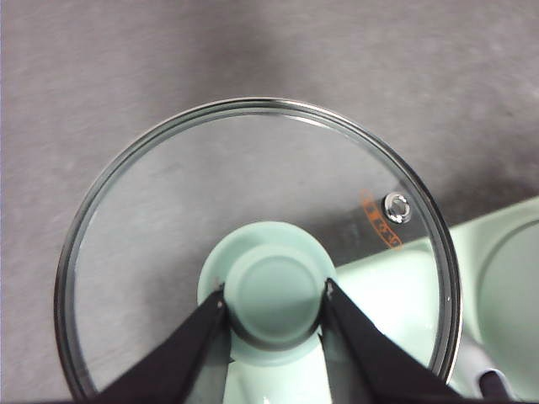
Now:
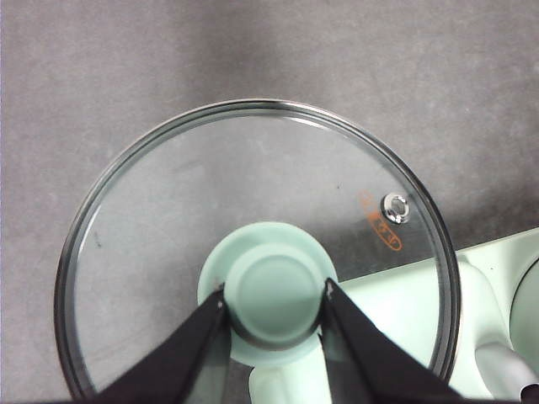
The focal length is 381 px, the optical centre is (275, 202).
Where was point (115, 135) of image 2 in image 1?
[74, 151]
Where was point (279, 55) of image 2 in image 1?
[233, 56]
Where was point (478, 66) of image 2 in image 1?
[435, 51]
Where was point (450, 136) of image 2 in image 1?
[411, 124]
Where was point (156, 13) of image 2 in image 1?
[107, 25]
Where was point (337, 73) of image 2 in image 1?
[293, 70]
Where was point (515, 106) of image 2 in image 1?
[475, 88]
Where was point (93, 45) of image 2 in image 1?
[47, 63]
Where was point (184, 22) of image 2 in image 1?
[136, 31]
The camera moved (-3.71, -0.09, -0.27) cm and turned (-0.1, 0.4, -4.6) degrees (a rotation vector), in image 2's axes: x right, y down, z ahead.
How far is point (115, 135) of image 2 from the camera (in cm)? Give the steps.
Same point in image 1: (74, 151)
Lens distortion: small
Without the rotation = (74, 151) rotated by (0.1, -0.4, 4.6) degrees = (75, 134)
Disparity in x = 75 − 115 = -40 px
Pixels from centre = 75 − 275 = -200 px
Depth = (focal length × move right − pixels from centre × move ahead) / disparity = (381 × (-3.71) − (-200) × (-0.27)) / (-40) = (-1413.51 − 54) / (-40) = -1467.51 / (-40) = 36.7 cm
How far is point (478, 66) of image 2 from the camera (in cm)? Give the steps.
Same point in image 1: (435, 51)
Lens distortion: small
Without the rotation = (435, 51) rotated by (0.1, -0.4, 4.6) degrees = (444, 64)
Disparity in x = 444 − 478 = -34 px
Pixels from centre = 444 − 275 = 169 px
Depth = (focal length × move right − pixels from centre × move ahead) / disparity = (381 × (-3.71) − 169 × (-0.27)) / (-34) = (-1413.51 − (-45.63)) / (-34) = -1367.88 / (-34) = 40.2 cm
